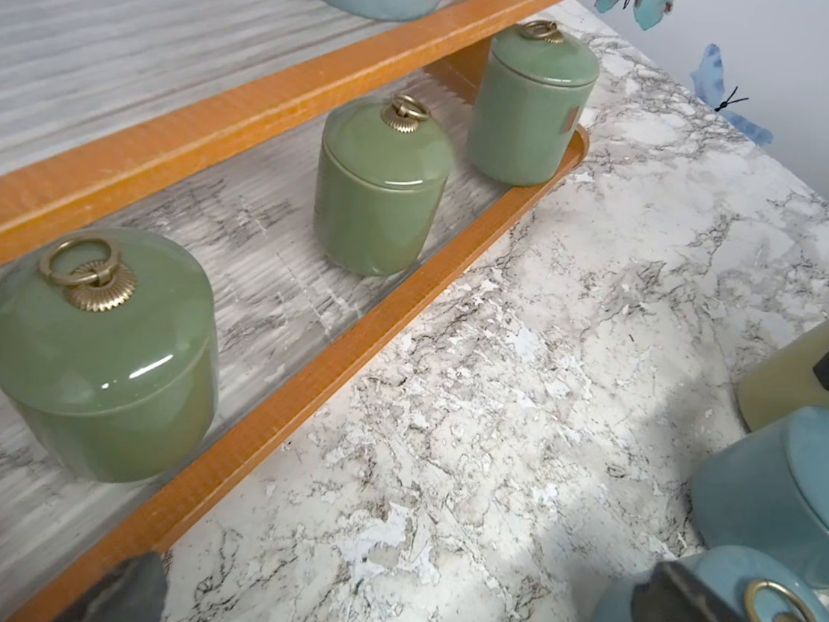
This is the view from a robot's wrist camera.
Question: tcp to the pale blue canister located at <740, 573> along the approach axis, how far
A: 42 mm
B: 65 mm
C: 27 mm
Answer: B

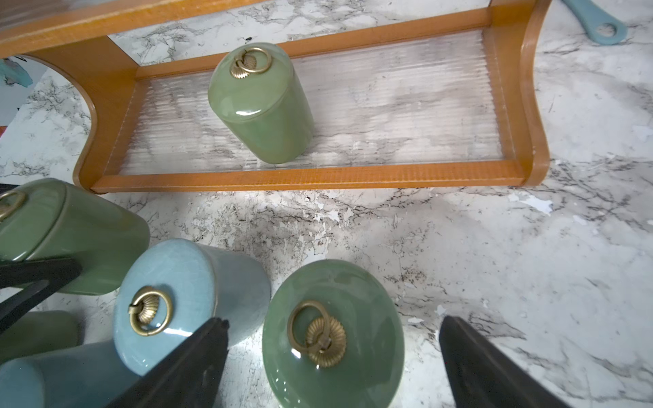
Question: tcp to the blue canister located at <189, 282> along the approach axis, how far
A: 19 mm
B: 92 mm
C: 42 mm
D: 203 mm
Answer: C

